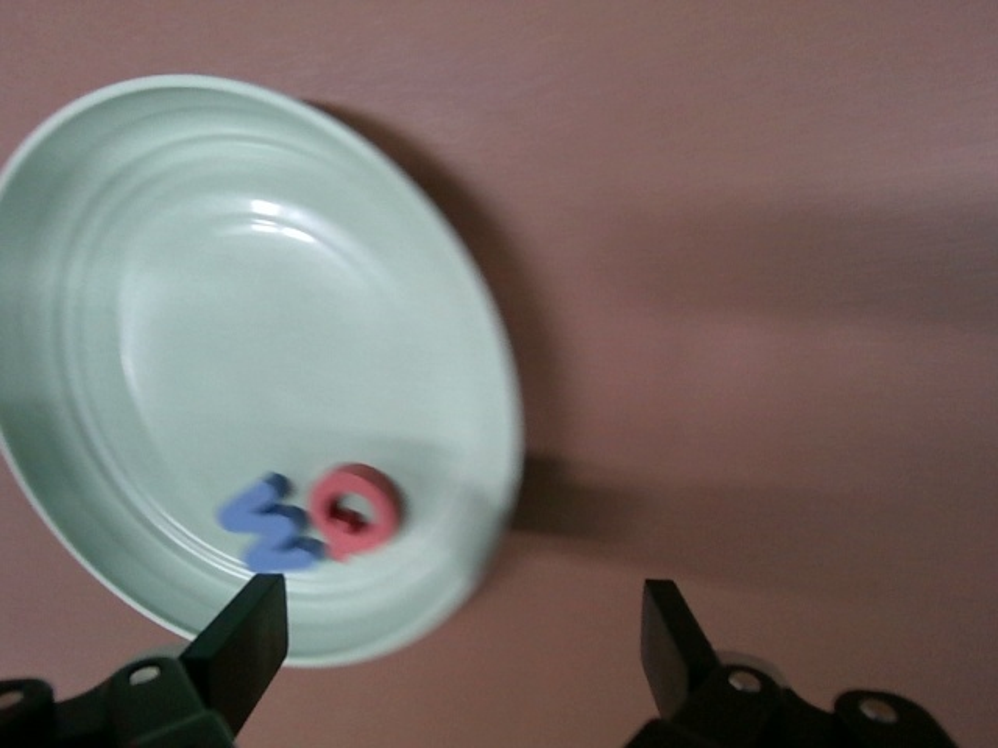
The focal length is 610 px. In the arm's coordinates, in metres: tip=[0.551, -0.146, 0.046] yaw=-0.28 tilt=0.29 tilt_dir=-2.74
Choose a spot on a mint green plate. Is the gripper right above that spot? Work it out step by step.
Mint green plate: at (237, 299)
Spot straight below the gripper: (489, 558)
Error right in the image ≈ -0.094 m
Error up in the image ≈ 0.077 m
Image right, in the arm's axes = (cos(yaw), sin(yaw)) = (cos(-0.28), sin(-0.28)) = (0.961, -0.276)
Image up, in the arm's axes = (-sin(yaw), cos(yaw)) = (0.276, 0.961)
Move = error right × image right + error up × image up = -0.094 × (0.961, -0.276) + 0.077 × (0.276, 0.961) = (-0.069, 0.100) m
New position = tip + move = (0.551, -0.146) + (-0.069, 0.100) = (0.482, -0.046) m
Length of the move = √((-0.069)² + 0.100²) = 0.121 m
Lined up (within 0.02 m)? 0.121 ≥ 0.02, so no
